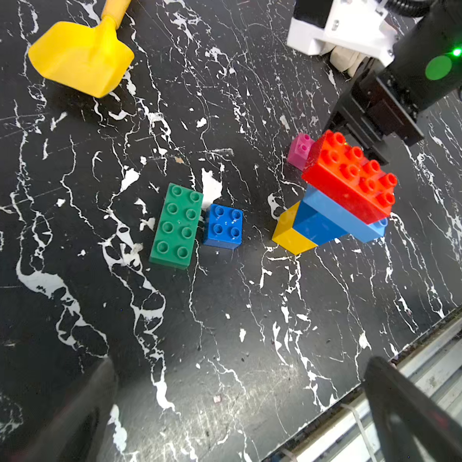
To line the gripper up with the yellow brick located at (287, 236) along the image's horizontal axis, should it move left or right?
right
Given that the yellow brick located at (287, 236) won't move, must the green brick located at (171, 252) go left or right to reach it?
right
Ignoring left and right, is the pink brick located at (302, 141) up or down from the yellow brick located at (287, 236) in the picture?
up
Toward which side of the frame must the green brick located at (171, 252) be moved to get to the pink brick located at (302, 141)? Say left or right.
right
